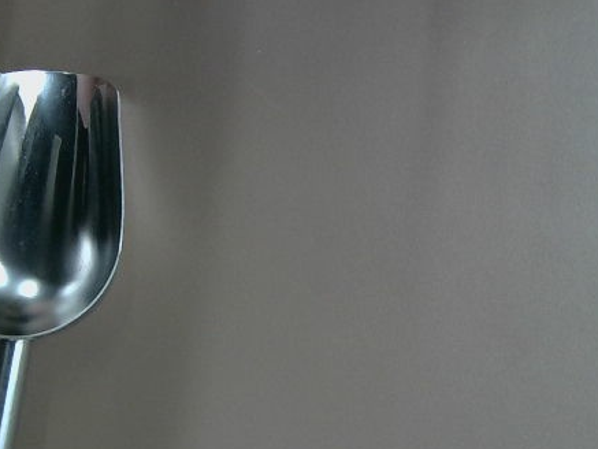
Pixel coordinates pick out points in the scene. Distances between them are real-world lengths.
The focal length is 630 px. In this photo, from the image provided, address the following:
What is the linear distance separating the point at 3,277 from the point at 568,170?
12.37 inches

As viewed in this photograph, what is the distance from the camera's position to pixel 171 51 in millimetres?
359

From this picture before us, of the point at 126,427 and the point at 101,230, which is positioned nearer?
the point at 101,230

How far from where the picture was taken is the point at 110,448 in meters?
0.351

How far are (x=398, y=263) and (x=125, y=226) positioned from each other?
6.14 inches

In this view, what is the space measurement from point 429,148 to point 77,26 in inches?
8.34

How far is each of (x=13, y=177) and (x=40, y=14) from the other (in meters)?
0.098

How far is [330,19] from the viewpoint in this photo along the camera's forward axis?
14.26 inches

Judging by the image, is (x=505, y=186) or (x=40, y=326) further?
(x=505, y=186)

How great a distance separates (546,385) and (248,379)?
0.551 ft

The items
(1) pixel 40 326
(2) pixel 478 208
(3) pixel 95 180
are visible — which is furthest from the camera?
(2) pixel 478 208

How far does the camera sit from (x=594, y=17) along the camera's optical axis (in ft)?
1.200

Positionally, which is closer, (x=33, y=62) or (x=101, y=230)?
(x=101, y=230)

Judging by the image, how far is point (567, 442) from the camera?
35.8 cm

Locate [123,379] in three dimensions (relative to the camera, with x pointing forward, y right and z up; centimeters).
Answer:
(35.3, -9.8, -8.7)

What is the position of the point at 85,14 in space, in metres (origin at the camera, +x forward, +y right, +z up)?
(0.359, -0.122, 0.120)

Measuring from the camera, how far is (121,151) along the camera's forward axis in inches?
13.03

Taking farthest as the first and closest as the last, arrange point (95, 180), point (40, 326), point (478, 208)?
point (478, 208) → point (95, 180) → point (40, 326)

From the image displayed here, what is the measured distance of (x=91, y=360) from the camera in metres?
0.353

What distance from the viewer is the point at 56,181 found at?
338mm

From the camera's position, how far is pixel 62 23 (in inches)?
14.10

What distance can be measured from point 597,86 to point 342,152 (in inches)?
5.93

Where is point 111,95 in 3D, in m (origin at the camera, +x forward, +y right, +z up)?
(0.344, -0.102, 0.071)
